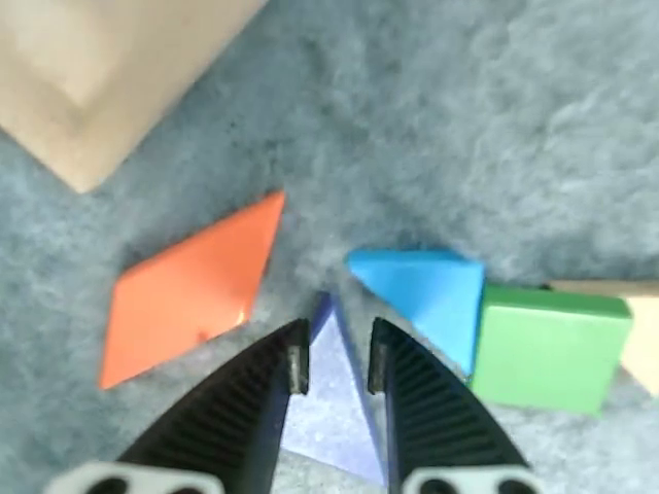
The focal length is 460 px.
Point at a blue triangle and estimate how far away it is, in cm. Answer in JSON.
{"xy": [427, 293], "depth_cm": 11.8}
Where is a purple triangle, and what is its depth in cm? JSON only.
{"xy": [332, 396], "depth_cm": 13.4}
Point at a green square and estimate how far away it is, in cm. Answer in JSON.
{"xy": [550, 344], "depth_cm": 11.8}
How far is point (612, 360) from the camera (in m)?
0.118
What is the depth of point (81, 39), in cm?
10.2
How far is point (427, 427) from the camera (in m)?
0.087
